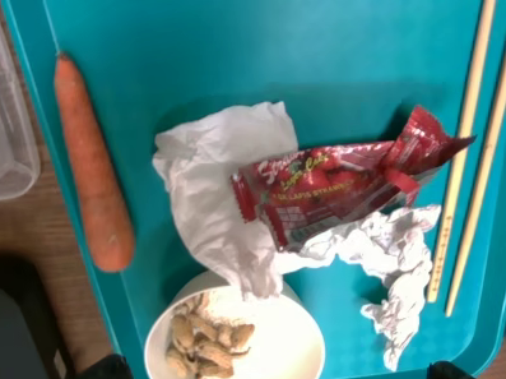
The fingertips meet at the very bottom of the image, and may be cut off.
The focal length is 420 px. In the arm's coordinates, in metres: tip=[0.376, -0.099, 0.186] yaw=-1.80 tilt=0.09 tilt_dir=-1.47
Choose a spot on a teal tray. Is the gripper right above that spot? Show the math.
Teal tray: at (357, 59)
Going straight down, the gripper lands at: (257, 185)
Gap right in the picture ≈ 0.061 m
Gap up in the picture ≈ 0.063 m
Picture right, in the arm's axes = (cos(yaw), sin(yaw)) = (cos(-1.80), sin(-1.80)) = (-0.227, -0.974)
Picture up, in the arm's axes = (-sin(yaw), cos(yaw)) = (0.974, -0.227)
Move = gap right * picture right + gap up * picture up = 0.061 * (-0.227, -0.974) + 0.063 * (0.974, -0.227) = (0.048, -0.074) m
Goal = tip + move = (0.376, -0.099) + (0.048, -0.074) = (0.424, -0.173) m
Length of the move = sqrt(0.048^2 + (-0.074)^2) = 0.088 m
Lined up (within 0.02 m)? 0.088 >= 0.02, so no
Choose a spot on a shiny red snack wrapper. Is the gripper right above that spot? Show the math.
Shiny red snack wrapper: at (309, 190)
Going straight down, the gripper lands at: (257, 185)
Gap right in the picture ≈ 0.030 m
Gap up in the picture ≈ -0.007 m
Picture right, in the arm's axes = (cos(yaw), sin(yaw)) = (cos(-1.80), sin(-1.80)) = (-0.227, -0.974)
Picture up, in the arm's axes = (-sin(yaw), cos(yaw)) = (0.974, -0.227)
Move = gap right * picture right + gap up * picture up = 0.030 * (-0.227, -0.974) + (-0.007) * (0.974, -0.227) = (-0.014, -0.028) m
Goal = tip + move = (0.376, -0.099) + (-0.014, -0.028) = (0.362, -0.127) m
Length of the move = sqrt((-0.014)^2 + (-0.028)^2) = 0.031 m
Lined up (within 0.02 m)? 0.031 >= 0.02, so no
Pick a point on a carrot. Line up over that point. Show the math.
Carrot: at (105, 215)
Going straight down, the gripper lands at: (257, 185)
Gap right in the picture ≈ -0.090 m
Gap up in the picture ≈ -0.023 m
Picture right, in the arm's axes = (cos(yaw), sin(yaw)) = (cos(-1.80), sin(-1.80)) = (-0.227, -0.974)
Picture up, in the arm's axes = (-sin(yaw), cos(yaw)) = (0.974, -0.227)
Move = gap right * picture right + gap up * picture up = -0.090 * (-0.227, -0.974) + (-0.023) * (0.974, -0.227) = (-0.002, 0.093) m
Goal = tip + move = (0.376, -0.099) + (-0.002, 0.093) = (0.374, -0.006) m
Length of the move = sqrt((-0.002)^2 + 0.093^2) = 0.093 m
Lined up before moving (within 0.02 m)? 0.093 >= 0.02, so no
